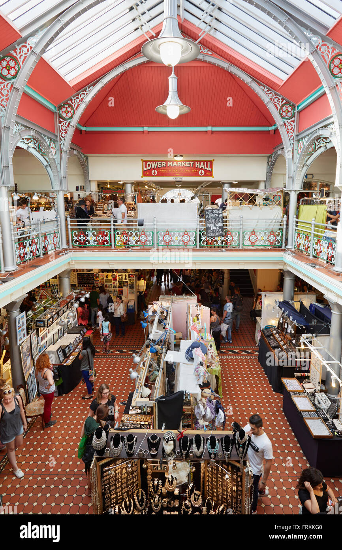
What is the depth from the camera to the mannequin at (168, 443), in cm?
454.7
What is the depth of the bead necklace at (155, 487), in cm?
452.7
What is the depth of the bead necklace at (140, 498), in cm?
454.3
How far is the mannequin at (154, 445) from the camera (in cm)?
455.9
